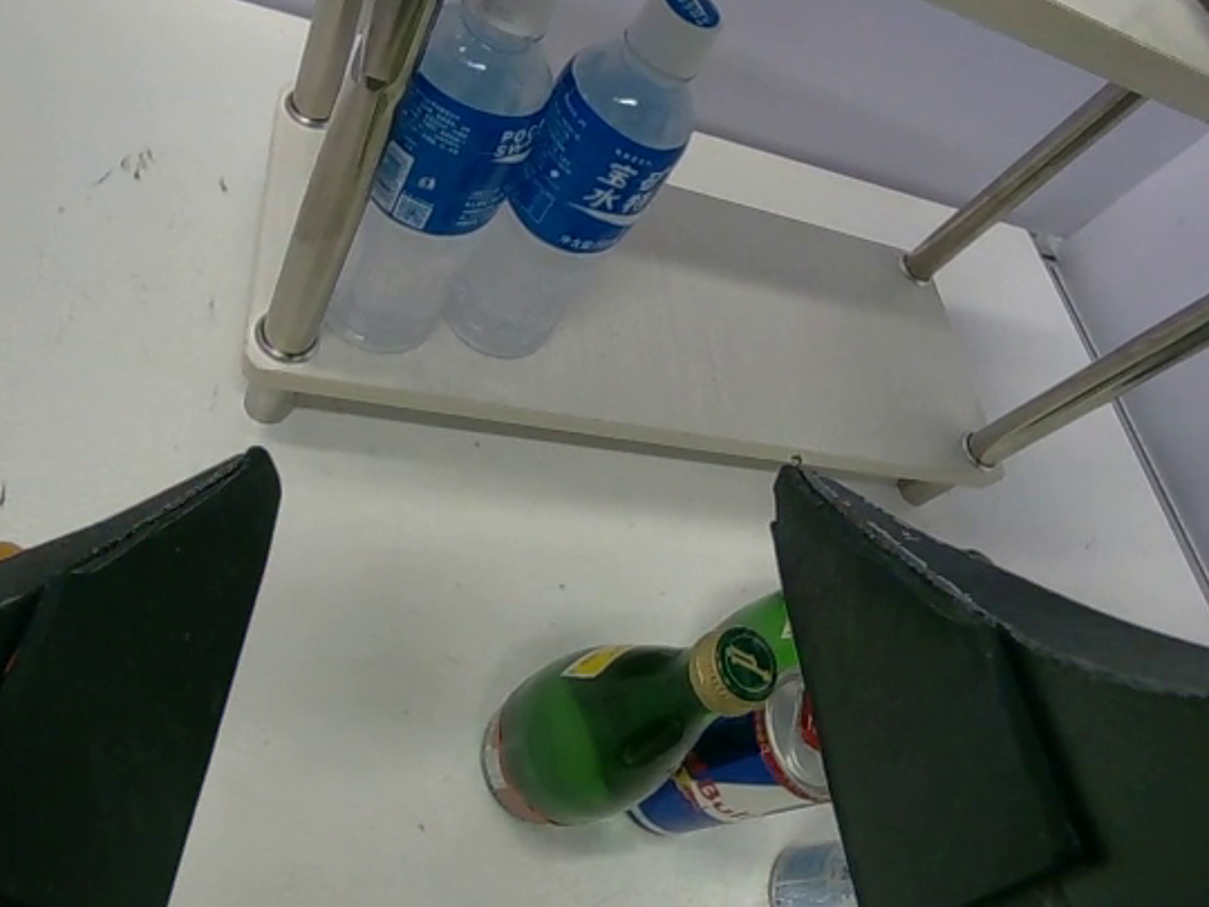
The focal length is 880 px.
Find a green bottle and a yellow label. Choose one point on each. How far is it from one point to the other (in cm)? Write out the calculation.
Green bottle: pixel (592, 733), depth ~ 33.8 cm
Yellow label: pixel (592, 661), depth ~ 36.0 cm
Difference across the image ~ 2.1 cm
Depth difference = 36.0 - 33.8 = 2.2 cm
Total distance = sqrt(difference across the image**2 + depth difference**2) = sqrt(2.1**2 + 2.2**2) = 3.0 cm
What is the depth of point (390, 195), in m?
0.36
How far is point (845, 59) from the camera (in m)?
0.73
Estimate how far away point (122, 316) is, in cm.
46.2
